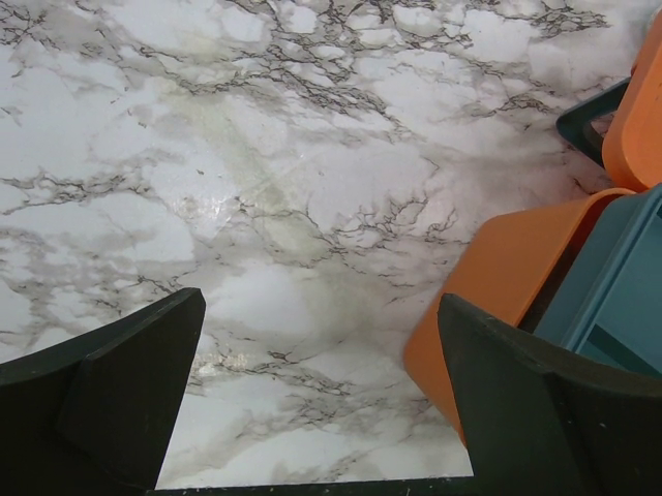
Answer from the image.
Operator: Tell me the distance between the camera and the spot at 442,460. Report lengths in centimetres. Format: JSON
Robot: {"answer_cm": 32.4}
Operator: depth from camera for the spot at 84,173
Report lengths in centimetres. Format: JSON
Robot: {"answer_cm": 29.2}
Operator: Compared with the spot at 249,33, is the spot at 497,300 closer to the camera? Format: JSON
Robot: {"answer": true}
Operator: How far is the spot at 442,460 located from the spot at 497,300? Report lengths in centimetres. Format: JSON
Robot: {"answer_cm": 16.6}
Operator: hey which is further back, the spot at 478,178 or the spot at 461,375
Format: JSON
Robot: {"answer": "spot at 478,178"}
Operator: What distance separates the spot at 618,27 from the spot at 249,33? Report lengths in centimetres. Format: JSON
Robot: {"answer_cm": 30.5}
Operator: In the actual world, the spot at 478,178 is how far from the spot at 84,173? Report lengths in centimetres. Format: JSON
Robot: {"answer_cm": 29.9}
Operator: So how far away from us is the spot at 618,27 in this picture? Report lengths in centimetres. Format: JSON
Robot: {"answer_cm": 33.7}
